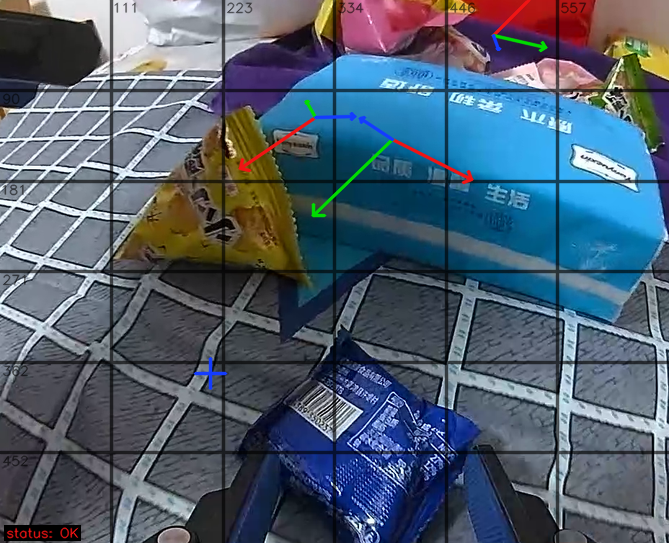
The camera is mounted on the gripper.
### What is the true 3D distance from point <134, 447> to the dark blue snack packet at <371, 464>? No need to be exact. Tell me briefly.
About 8 centimetres apart.

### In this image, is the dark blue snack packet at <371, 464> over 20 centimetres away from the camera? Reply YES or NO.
NO

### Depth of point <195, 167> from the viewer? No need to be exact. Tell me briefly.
I'd say 16 centimetres.

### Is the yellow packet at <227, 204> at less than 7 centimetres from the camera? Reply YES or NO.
NO

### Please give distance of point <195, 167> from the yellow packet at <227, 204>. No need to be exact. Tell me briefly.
About 2 centimetres apart.

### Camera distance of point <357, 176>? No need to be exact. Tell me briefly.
Point <357, 176> sits about 16 centimetres away.

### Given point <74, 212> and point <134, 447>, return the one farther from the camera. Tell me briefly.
Point <74, 212>, it's more distant.

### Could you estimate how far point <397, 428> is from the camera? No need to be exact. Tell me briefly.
Somewhere near 11 centimetres.

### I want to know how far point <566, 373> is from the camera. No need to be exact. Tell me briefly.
I'd estimate 14 centimetres.

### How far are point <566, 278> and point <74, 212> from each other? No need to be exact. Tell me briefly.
26 centimetres

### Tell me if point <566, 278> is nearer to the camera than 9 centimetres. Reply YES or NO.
NO

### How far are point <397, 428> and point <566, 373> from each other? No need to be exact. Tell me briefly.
Looks like 8 centimetres.

